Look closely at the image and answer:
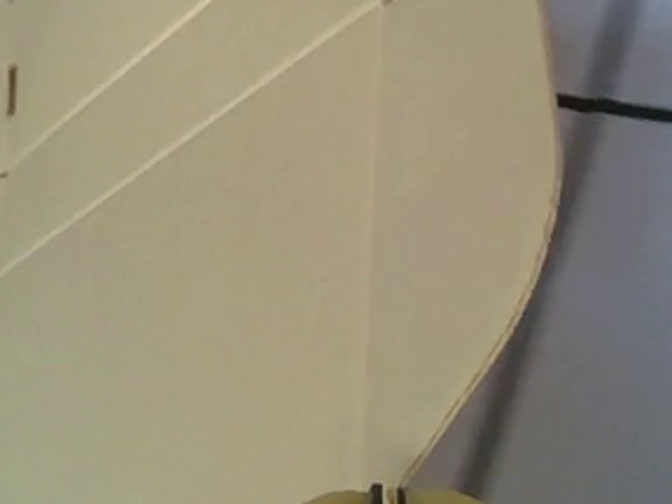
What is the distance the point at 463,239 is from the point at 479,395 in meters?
0.086

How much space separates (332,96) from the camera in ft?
0.538

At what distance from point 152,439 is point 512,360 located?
0.078 m

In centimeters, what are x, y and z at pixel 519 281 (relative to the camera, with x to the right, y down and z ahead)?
(2.2, 0.3, 10.8)

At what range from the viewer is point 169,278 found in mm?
184

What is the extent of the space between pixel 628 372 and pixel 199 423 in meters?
0.089

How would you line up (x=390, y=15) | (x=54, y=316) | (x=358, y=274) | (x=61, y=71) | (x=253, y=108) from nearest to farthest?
(x=358, y=274), (x=390, y=15), (x=253, y=108), (x=54, y=316), (x=61, y=71)

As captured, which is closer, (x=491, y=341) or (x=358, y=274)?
(x=491, y=341)

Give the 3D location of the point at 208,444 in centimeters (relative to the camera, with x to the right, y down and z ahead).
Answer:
(-2.1, 3.1, 15.4)

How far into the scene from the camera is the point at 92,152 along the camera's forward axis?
23.3 cm

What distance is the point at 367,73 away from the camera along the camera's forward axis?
158mm

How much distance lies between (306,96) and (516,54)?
54 mm

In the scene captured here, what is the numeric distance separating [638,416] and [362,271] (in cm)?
8.0

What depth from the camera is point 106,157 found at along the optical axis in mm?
226

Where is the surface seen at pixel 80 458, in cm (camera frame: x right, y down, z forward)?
(-4.9, 4.0, 18.1)

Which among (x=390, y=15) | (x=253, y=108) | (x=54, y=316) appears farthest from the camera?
(x=54, y=316)

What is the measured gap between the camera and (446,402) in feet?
0.360

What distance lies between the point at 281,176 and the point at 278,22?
0.134 feet

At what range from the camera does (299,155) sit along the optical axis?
16.5 cm

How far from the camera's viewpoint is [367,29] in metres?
0.164

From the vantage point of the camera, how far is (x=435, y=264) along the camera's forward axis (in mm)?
124

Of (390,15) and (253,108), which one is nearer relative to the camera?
(390,15)

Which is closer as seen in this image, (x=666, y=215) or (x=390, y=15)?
(x=390, y=15)
